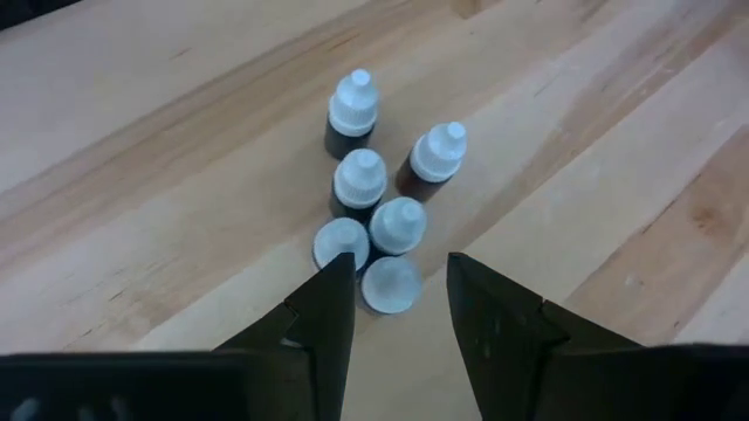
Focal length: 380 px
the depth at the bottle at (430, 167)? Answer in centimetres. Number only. 13.5
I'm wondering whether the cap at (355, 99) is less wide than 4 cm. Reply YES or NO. YES
